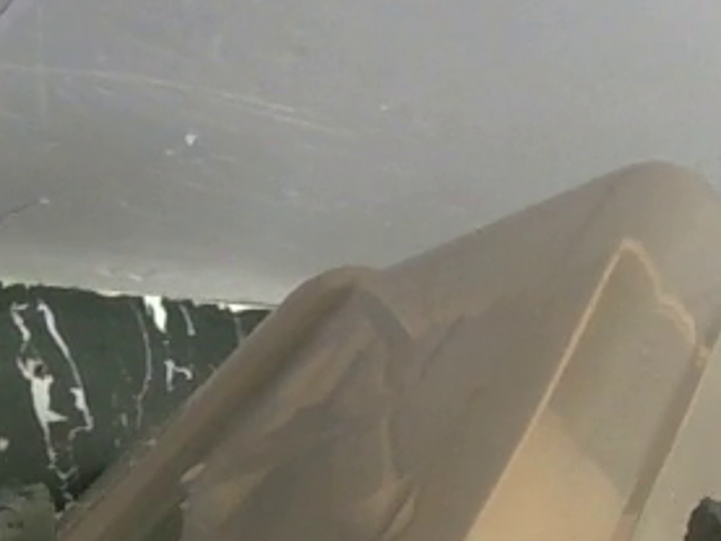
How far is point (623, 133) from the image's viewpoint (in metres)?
0.366

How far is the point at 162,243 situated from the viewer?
0.368 m

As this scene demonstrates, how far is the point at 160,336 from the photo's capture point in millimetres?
386

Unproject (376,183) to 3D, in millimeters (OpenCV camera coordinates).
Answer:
(5, -27, 365)

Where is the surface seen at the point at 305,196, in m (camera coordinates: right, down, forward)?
(-0.017, -0.023, 0.362)

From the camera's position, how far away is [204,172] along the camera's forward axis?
0.332 metres

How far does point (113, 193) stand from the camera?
33.2 centimetres

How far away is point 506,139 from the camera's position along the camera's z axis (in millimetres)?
354

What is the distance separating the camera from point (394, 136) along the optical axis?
13.25 inches

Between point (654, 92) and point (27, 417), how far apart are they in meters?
0.214

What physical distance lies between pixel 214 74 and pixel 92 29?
3.6cm

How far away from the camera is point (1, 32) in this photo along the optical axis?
10.08 inches

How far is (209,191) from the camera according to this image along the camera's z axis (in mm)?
345

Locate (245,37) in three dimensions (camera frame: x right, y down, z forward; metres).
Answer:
(-0.027, -0.055, 0.276)
